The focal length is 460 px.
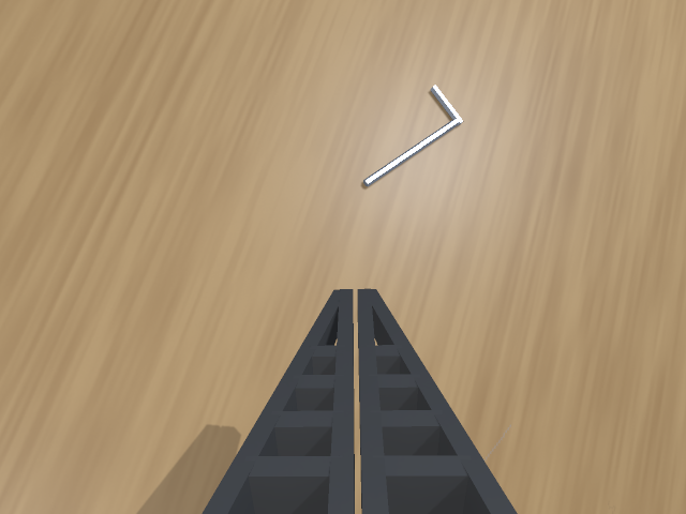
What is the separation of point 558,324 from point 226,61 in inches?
7.62

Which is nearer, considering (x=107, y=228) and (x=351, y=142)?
(x=107, y=228)

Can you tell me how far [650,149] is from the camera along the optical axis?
0.24 meters

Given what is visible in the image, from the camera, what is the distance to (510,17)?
0.24 meters

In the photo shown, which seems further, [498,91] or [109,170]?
[498,91]

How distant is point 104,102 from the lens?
0.20 meters

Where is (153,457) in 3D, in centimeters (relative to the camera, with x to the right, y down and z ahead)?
(-7.1, 7.6, 17.5)

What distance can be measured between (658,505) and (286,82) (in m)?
0.25

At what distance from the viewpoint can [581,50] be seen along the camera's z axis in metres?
0.24

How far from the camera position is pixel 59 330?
0.18 m

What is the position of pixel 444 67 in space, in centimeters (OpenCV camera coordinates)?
(5.0, -9.3, 22.8)

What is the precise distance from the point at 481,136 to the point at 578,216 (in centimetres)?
6.1

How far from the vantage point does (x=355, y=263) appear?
203mm

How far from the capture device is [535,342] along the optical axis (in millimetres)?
211

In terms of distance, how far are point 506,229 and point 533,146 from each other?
0.153 feet

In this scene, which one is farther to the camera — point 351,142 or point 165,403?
point 351,142

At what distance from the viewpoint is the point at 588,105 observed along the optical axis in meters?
0.24
